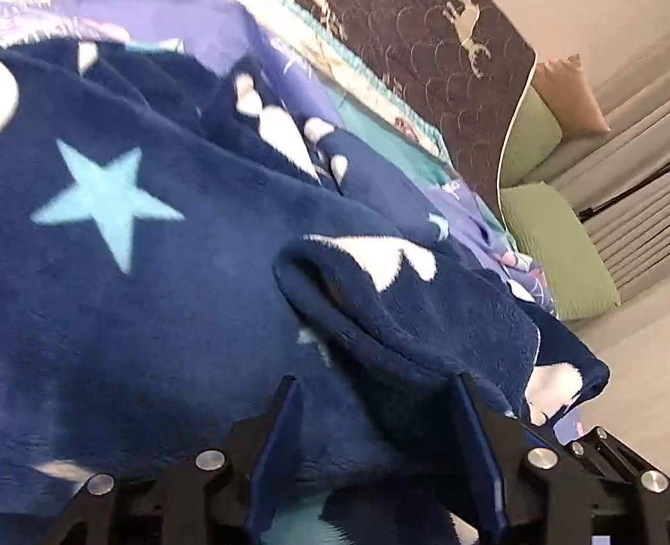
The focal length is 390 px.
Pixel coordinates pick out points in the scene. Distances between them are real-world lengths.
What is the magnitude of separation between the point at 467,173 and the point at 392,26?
443 millimetres

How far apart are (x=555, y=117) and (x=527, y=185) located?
0.317 m

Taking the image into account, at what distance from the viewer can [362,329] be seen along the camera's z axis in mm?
136

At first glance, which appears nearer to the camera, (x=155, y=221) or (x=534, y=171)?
(x=155, y=221)

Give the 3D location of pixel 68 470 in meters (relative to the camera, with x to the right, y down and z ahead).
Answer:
(-0.067, 0.047, 0.071)

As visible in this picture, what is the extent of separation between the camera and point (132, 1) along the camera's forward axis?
1.172 ft

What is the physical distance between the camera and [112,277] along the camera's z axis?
10.5 centimetres

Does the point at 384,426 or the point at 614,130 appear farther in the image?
the point at 614,130

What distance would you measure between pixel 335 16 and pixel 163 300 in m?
0.805

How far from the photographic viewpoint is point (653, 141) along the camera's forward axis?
3.619 ft

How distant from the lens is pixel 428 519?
5.29 inches

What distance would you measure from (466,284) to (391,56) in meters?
0.816

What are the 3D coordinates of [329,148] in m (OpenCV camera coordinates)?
(-0.006, -0.093, 0.286)

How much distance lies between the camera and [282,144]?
0.195m

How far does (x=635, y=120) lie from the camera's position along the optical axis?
3.837 feet

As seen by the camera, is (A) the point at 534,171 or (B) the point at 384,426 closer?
(B) the point at 384,426

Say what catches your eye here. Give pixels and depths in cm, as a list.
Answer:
- navy fleece garment (84,280): 9.9 cm

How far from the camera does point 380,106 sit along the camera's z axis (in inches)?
28.87
